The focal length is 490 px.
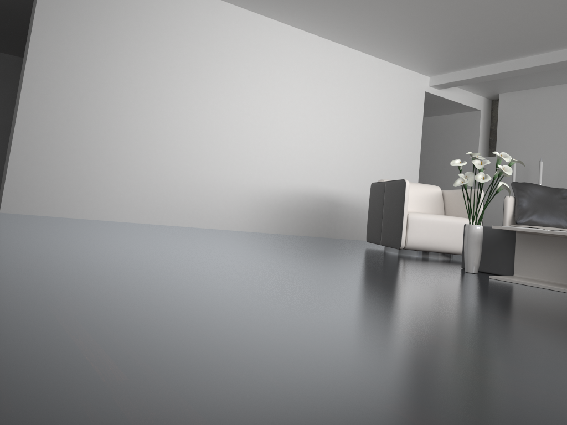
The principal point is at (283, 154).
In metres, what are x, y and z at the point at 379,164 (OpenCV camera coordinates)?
(1.31, 0.14, 6.67)

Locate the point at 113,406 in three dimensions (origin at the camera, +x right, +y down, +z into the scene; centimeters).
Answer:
(-21, 32, 61)

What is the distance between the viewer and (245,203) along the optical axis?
546 centimetres

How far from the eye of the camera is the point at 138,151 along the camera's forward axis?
15.8ft

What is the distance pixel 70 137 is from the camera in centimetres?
445

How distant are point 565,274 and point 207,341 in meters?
2.64

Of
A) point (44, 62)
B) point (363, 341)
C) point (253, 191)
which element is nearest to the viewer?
point (363, 341)

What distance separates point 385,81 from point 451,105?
1.74 metres

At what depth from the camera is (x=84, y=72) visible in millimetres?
4546

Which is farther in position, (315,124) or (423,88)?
(423,88)

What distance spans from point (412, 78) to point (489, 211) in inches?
97.1

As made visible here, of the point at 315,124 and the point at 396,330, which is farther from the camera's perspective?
the point at 315,124

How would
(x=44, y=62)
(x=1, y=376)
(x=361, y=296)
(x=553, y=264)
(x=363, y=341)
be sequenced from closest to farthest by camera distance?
(x=1, y=376)
(x=363, y=341)
(x=361, y=296)
(x=553, y=264)
(x=44, y=62)

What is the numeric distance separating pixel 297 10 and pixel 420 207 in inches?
99.4

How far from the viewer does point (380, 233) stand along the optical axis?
15.2ft

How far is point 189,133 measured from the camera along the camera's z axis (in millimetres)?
5117

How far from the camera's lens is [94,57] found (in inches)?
181

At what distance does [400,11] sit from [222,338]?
4.81 metres

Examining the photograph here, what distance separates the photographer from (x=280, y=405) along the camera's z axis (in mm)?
668

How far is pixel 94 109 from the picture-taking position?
181 inches

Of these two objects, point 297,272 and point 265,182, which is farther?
point 265,182

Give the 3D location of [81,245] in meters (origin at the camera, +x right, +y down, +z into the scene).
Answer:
(-0.97, 0.44, 2.34)

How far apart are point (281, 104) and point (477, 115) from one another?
3.97 meters
